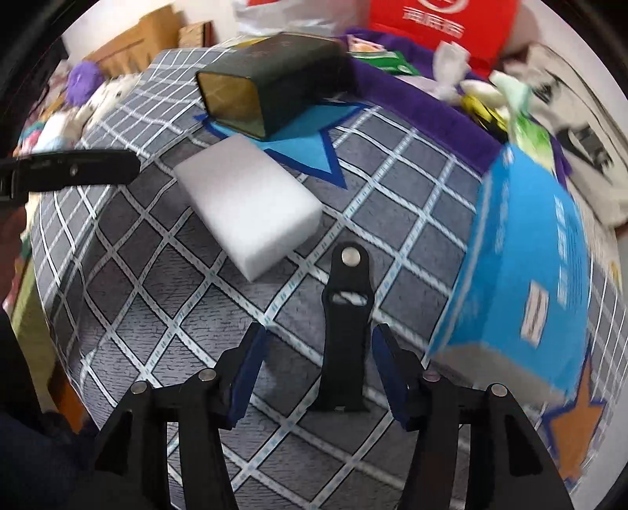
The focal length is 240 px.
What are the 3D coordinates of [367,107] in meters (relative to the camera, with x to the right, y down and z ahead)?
(0.047, -0.153, 0.192)

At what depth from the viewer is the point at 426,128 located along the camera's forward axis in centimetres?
18.1

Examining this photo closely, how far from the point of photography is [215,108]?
0.168 meters

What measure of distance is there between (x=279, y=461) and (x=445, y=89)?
343 mm

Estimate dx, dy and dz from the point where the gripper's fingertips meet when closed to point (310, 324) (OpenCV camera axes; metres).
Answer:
(-0.006, -0.007, -0.006)

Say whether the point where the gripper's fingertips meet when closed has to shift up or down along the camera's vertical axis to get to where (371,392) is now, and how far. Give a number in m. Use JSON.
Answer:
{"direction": "down", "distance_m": 0.029}

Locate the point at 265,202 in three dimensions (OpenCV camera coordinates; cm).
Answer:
(-2.5, -3.1, 11.1)

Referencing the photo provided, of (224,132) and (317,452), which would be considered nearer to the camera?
(317,452)

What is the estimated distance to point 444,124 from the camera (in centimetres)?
16.4

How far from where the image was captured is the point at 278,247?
0.115 meters

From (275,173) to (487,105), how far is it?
0.943 ft

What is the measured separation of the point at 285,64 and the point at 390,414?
23.9 centimetres

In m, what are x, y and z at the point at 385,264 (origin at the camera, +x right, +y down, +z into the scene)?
(0.039, -0.002, 0.139)

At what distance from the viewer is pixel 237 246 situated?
10.4cm

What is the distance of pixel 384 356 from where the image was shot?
97 millimetres

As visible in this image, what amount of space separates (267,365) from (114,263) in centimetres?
13.5

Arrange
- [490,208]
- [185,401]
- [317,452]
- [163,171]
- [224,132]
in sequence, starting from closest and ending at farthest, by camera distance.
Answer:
[185,401], [317,452], [490,208], [163,171], [224,132]

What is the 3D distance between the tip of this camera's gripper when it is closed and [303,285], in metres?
0.028

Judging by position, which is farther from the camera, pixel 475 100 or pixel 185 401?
pixel 475 100

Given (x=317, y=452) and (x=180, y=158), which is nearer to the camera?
(x=317, y=452)

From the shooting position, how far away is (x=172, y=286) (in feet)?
0.420

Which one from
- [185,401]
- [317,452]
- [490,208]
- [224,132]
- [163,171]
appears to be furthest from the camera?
[224,132]

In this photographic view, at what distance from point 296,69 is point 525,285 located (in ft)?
0.665

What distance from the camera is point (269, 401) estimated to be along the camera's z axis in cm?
11.1

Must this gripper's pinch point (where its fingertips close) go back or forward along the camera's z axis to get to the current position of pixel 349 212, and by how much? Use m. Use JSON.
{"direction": "forward", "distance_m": 0.022}

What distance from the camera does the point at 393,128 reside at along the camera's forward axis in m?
0.183

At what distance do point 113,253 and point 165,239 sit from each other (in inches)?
2.03
